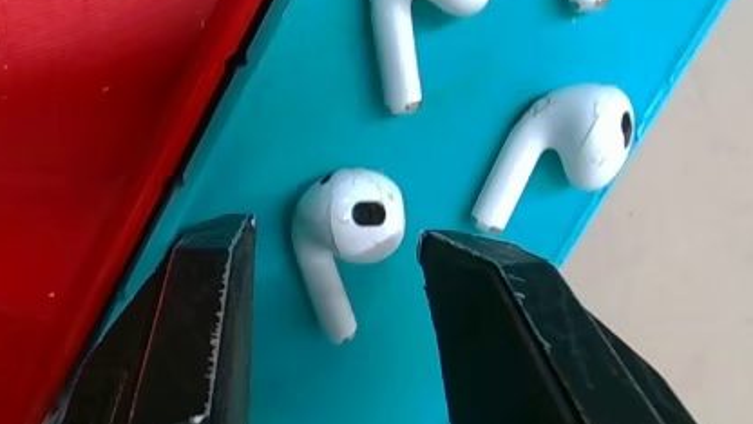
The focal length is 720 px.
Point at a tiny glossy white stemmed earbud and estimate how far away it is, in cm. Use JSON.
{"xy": [352, 214], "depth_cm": 10.8}
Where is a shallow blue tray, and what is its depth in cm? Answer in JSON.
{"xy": [520, 55], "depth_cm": 11.7}
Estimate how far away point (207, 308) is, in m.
0.072
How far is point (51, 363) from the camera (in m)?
0.092
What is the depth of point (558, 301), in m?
0.074
